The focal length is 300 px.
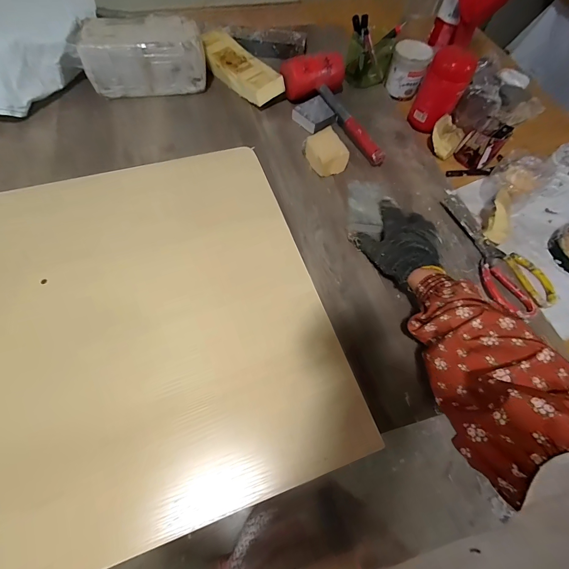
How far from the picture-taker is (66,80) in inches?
24.49

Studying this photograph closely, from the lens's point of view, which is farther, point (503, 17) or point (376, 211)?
point (503, 17)

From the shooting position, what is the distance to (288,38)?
2.319 ft

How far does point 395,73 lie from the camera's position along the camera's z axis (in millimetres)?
669

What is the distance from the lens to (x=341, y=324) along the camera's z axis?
1.416 feet

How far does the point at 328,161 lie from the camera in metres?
0.55

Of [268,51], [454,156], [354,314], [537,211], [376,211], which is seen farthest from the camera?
[268,51]

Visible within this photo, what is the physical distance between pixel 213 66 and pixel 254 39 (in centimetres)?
14.0

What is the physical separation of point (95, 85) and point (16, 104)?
5.74 inches

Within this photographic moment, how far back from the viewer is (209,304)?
75.6 cm

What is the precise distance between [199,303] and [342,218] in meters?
0.42

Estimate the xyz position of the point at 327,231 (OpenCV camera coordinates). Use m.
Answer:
(0.075, -0.091, 0.510)

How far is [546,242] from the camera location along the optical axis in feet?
1.72

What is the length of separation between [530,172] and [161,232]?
722mm

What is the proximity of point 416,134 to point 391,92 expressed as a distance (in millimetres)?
166

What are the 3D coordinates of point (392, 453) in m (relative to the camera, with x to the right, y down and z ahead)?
(0.400, 0.630, 1.099)

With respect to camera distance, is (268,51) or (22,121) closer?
(22,121)

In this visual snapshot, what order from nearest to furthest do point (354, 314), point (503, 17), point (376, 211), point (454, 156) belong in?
point (354, 314)
point (376, 211)
point (454, 156)
point (503, 17)

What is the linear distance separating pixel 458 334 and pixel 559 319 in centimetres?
31.4

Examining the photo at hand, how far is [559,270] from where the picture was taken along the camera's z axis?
50.4 centimetres

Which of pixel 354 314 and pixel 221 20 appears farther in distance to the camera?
pixel 221 20

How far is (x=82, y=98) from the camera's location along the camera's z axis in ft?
2.05

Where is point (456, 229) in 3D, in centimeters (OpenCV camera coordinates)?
(30.1, -9.7, 51.8)
